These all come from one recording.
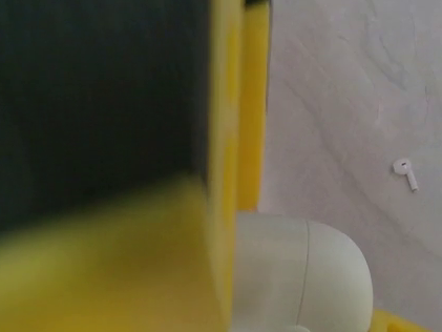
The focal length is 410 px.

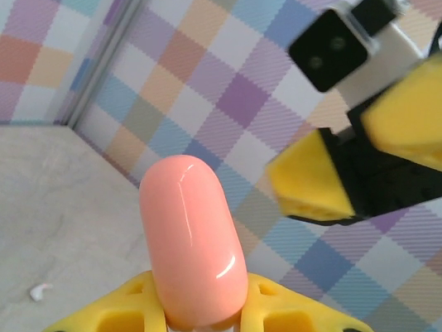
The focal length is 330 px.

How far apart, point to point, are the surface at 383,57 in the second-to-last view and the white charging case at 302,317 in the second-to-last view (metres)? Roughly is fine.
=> 0.43 m.
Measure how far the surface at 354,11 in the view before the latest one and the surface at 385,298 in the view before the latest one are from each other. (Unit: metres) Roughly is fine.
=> 0.31 m.
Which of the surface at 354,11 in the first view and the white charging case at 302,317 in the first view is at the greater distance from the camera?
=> The surface at 354,11 in the first view.
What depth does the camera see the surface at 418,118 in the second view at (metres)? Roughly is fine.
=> 0.12 m.
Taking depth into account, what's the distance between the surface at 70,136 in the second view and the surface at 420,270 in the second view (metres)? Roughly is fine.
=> 0.80 m.
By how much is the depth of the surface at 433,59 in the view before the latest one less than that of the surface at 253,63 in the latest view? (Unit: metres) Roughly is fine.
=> 0.25 m.
